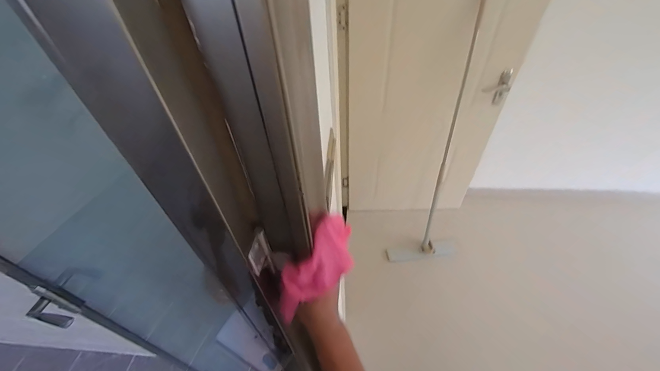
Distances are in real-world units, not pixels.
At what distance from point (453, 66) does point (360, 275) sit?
1.31 meters

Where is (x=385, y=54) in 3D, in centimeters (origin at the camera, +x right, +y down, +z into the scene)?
(25.7, -60.4, 133.1)

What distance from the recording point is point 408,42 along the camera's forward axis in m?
1.28

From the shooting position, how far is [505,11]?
1.17m

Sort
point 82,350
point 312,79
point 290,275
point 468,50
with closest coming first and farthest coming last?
point 312,79, point 290,275, point 468,50, point 82,350

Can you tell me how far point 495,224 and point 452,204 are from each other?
361 mm

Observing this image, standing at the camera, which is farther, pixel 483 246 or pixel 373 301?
pixel 373 301

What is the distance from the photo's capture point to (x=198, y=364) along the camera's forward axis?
55.05 inches

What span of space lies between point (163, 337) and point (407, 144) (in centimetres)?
162.1

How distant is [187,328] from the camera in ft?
4.93

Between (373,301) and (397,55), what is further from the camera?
(373,301)

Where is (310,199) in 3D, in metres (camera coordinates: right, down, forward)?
(-0.023, 0.016, 0.351)

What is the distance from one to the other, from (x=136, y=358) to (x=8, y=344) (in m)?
0.60

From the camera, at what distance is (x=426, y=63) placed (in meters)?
1.31

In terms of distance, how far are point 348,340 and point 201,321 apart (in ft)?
4.60

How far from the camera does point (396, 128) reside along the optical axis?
155.6cm

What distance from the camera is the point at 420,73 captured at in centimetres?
134.4

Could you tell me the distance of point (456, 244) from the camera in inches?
66.60

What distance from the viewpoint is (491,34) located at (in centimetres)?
123.6

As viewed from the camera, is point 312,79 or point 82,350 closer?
point 312,79

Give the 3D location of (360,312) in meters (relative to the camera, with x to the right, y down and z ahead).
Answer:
(0.183, 0.771, 1.762)

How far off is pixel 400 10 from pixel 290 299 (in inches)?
49.03

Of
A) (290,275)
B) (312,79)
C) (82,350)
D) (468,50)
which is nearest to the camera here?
(312,79)
